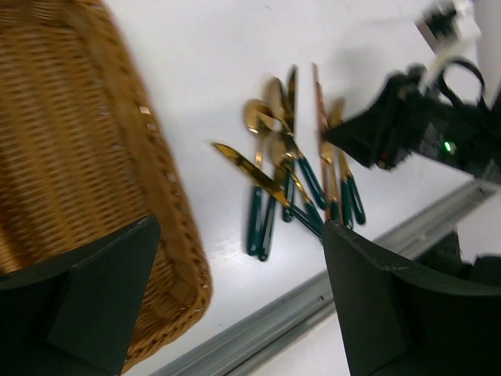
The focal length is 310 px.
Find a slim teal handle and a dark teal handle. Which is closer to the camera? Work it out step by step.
Slim teal handle: pixel (358, 211), depth ≈ 44.8 cm
Dark teal handle: pixel (311, 182), depth ≈ 39.8 cm
Comparison: 39.8 < 44.8
Closer to the camera: dark teal handle
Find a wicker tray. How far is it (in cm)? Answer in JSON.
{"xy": [88, 166], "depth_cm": 27.0}
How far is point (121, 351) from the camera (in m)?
0.112
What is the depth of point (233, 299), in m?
0.362
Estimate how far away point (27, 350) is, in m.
0.067
